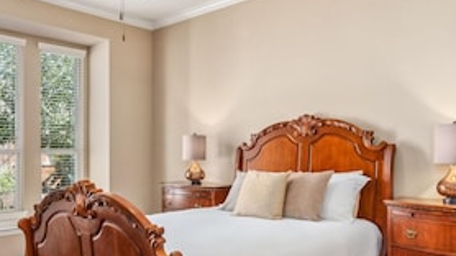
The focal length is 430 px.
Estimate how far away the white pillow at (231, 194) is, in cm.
390.0
